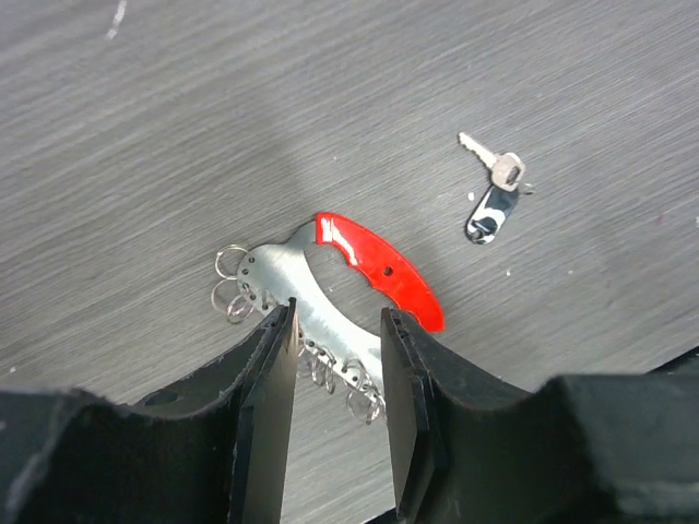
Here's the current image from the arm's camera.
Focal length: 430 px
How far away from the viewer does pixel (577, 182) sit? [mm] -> Depth: 301mm.
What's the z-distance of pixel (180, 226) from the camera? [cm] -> Approximately 26.5cm.
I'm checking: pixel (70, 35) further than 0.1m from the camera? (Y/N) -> Y
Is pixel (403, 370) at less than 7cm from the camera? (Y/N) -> N
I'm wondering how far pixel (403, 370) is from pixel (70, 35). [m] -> About 0.270m.
